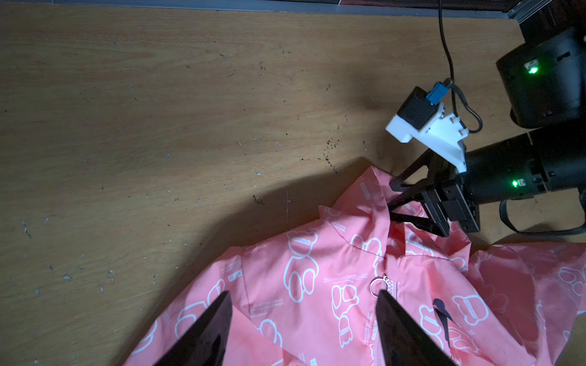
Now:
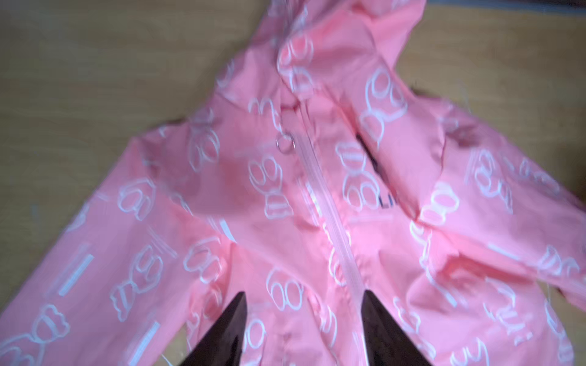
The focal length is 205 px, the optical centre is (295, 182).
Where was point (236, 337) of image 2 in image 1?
on the gripper
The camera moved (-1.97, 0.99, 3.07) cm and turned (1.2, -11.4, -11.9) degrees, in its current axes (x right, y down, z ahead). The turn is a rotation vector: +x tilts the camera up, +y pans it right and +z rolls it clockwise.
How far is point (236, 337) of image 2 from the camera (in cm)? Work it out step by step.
In image 1: it moves with the camera, so can't triangulate
Estimated depth ≈ 8.0 cm
